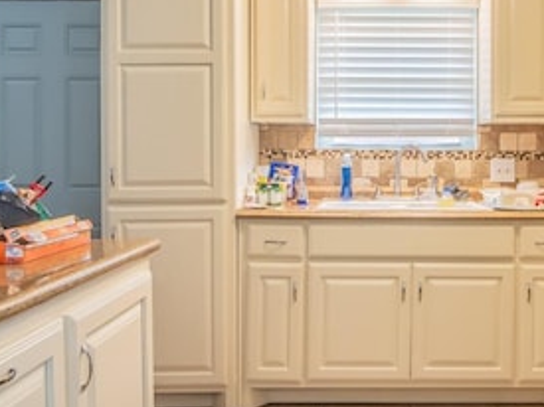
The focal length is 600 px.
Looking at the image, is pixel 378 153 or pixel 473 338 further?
pixel 378 153

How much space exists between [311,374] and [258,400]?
0.29 meters

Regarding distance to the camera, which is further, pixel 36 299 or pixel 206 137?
pixel 206 137

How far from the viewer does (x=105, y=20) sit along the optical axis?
280cm

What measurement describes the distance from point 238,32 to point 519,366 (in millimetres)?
1994

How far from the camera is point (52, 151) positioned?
3526 millimetres

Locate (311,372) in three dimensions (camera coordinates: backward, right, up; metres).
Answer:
(-2.78, 0.20, -0.76)

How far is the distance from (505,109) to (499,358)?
3.97ft

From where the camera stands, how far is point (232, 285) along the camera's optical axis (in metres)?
2.82

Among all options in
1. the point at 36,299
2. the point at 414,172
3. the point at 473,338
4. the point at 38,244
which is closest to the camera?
the point at 36,299

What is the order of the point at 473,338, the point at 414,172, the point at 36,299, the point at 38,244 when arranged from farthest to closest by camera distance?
the point at 414,172, the point at 473,338, the point at 38,244, the point at 36,299

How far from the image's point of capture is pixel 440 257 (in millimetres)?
2636

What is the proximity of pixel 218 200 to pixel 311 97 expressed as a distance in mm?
773

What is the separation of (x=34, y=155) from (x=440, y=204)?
2.19 m

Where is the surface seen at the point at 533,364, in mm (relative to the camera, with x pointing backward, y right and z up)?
(-2586, 1183, -733)

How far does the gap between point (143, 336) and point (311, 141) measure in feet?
6.08

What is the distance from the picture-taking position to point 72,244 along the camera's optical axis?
1638mm

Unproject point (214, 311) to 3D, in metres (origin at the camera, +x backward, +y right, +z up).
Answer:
(-2.81, -0.23, -0.48)

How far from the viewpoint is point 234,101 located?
279 centimetres

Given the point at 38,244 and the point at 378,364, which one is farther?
the point at 378,364

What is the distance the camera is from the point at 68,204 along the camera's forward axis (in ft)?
11.6

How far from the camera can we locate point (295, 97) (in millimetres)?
3049

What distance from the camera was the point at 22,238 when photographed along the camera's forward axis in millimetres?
1493
